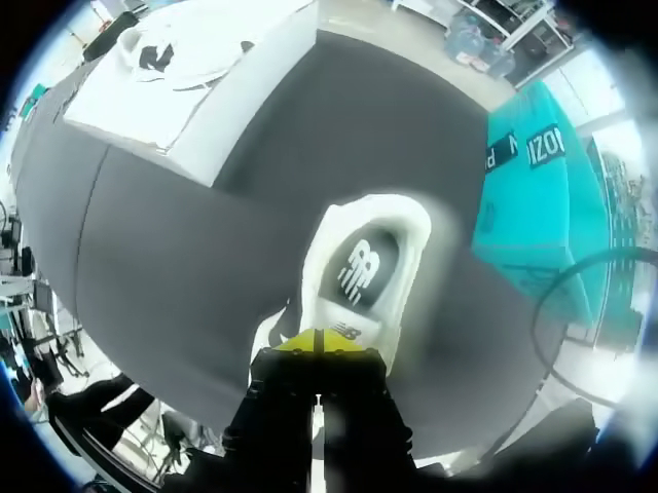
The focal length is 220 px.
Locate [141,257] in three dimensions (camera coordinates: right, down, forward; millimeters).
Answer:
(-243, 13, 217)

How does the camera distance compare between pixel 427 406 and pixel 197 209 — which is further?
pixel 427 406

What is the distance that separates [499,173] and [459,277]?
6.49 inches

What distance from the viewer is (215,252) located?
0.741 ft

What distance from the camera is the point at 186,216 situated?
0.730ft

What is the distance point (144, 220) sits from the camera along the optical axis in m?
0.22

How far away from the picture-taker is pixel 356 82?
0.784 ft

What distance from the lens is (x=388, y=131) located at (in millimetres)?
243

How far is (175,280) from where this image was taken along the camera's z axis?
0.727ft

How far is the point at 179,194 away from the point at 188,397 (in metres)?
0.29

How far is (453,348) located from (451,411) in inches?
6.01

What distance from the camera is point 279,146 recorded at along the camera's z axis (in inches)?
9.08

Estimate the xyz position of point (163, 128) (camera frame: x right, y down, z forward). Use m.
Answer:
(-0.228, -0.171, 0.215)

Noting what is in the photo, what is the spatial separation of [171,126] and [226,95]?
5.64 inches

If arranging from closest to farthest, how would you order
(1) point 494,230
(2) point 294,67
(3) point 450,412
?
(1) point 494,230, (2) point 294,67, (3) point 450,412

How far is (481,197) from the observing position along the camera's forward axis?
0.826 ft

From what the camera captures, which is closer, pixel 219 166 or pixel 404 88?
pixel 219 166

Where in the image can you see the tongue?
(343, 332)
